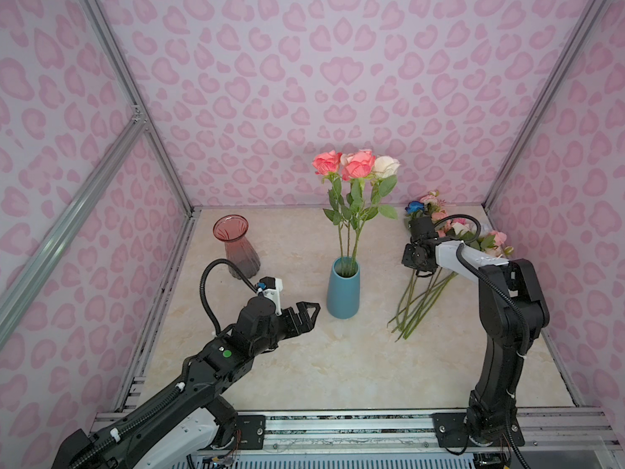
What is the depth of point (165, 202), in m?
1.125
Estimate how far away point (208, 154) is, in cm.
108.8
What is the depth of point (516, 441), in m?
0.728
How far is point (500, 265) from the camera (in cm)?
57.7
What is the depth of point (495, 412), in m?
0.639
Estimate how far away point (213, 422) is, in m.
0.626
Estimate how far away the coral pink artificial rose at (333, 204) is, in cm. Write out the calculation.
Actual size ~ 27.0 cm
Endpoints: (325, 150), (341, 257)
Apparent size = sqrt((341 - 325)**2 + (257 - 150)**2) = 108 px
Focal length ~ 310 px
Depth = focal length * actual size / apparent size = 310 * 27.0 / 108 = 77.5 cm
